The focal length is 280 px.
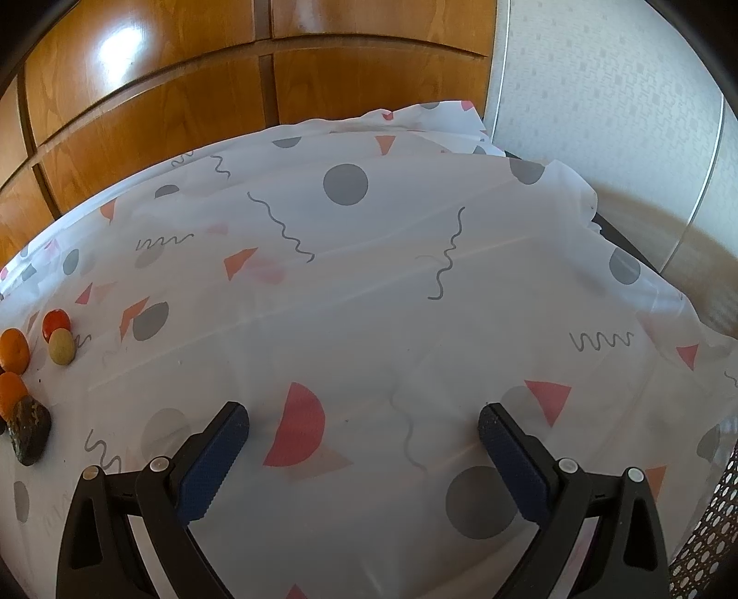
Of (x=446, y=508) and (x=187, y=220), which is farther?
(x=187, y=220)

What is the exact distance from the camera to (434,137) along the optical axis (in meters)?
0.269

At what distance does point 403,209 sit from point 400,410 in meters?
0.133

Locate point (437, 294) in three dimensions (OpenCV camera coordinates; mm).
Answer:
(41, -15, 151)

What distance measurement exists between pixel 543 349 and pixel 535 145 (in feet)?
1.395

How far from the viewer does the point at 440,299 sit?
150 mm

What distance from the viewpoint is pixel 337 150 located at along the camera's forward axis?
24.3cm

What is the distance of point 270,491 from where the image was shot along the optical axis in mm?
90

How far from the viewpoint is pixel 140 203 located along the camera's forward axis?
0.667ft

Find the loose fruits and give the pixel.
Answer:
(14,350)

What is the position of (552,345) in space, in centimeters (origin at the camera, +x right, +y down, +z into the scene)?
(10.6, 1.4, 13.2)

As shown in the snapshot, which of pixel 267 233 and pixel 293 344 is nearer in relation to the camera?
pixel 293 344

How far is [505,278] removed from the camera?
160mm

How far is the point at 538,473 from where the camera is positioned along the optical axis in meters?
0.060

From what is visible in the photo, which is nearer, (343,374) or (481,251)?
(343,374)

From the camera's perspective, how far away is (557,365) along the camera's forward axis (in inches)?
4.90

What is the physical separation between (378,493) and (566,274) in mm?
189

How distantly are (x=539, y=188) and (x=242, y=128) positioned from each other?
0.365 meters
